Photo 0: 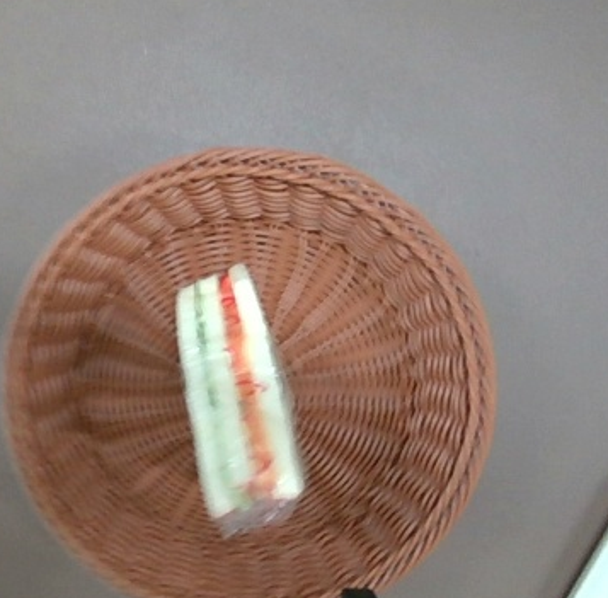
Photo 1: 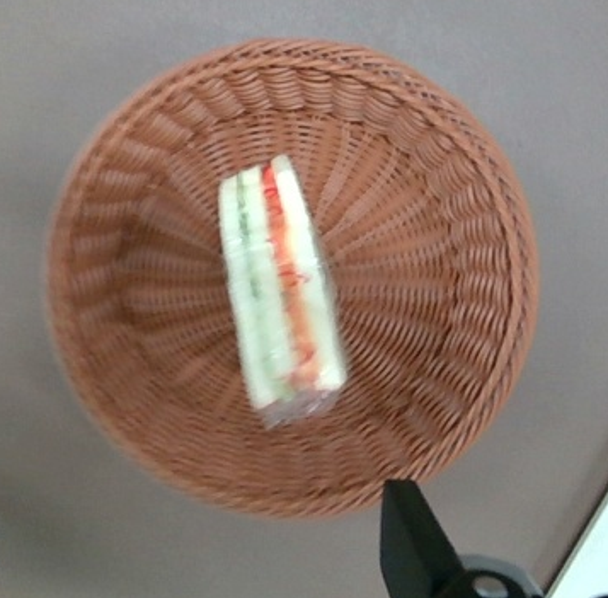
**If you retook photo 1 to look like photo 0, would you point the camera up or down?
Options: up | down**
up

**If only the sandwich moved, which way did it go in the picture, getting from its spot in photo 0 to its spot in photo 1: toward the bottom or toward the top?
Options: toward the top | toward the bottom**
toward the top

